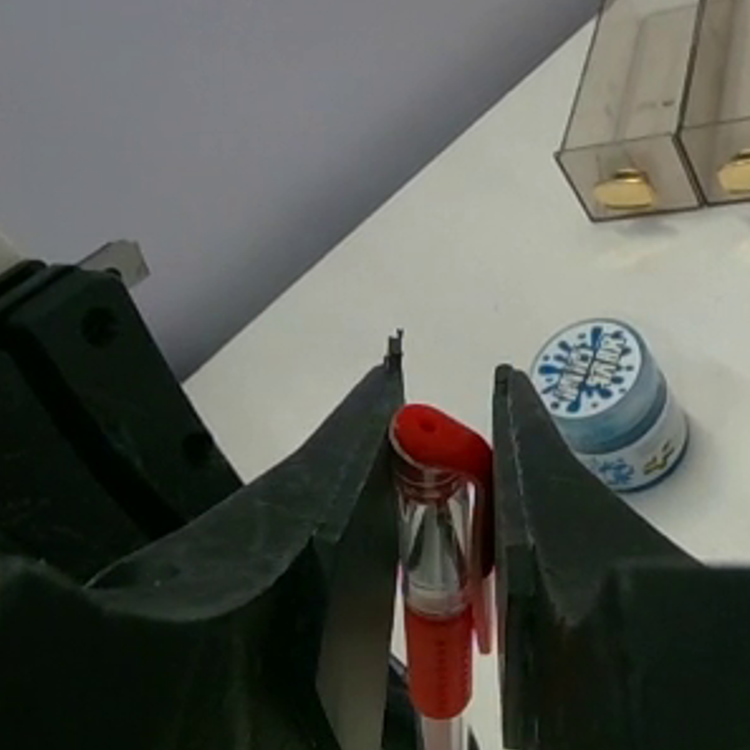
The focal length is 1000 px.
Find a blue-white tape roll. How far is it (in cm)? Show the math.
Position in the image: (619, 417)
Endpoints: (569, 326), (654, 481)
Size in pixels = √((654 - 569)² + (481 - 326)²) = 177 px
True size ≈ 9.0 cm
Distance from the camera = focal length · true size / size in pixels = 1000 · 9.0 / 177 = 50.8 cm
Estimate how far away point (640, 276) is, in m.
0.617
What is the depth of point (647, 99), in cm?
72.7
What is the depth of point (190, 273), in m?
0.759
